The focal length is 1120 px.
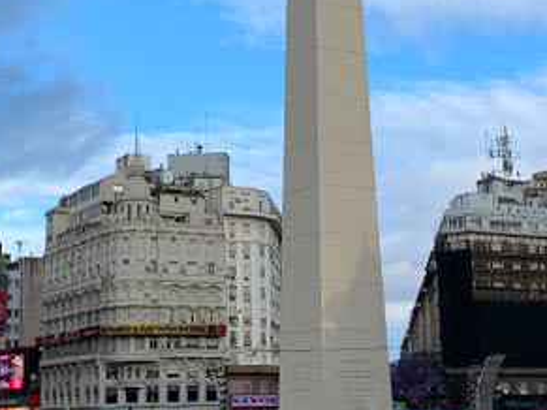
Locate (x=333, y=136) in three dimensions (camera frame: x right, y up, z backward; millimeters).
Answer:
(2946, 3380, -54666)

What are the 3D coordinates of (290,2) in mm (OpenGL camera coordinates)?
(877, 10505, -57614)

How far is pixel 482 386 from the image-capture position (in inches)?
2351

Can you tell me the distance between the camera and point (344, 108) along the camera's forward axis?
55.2 metres

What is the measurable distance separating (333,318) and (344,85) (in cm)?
1152

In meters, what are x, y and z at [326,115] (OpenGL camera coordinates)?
(2.57, 4.39, -54.53)

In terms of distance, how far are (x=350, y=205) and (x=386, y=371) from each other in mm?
8244

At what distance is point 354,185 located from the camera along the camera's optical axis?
180 feet

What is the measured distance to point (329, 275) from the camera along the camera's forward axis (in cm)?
5385

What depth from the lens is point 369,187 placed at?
55.4 meters

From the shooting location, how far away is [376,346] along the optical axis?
54.5 metres

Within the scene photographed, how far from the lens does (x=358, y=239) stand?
54.7 meters

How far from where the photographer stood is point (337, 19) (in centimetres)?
5579

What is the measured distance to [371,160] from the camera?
2192 inches
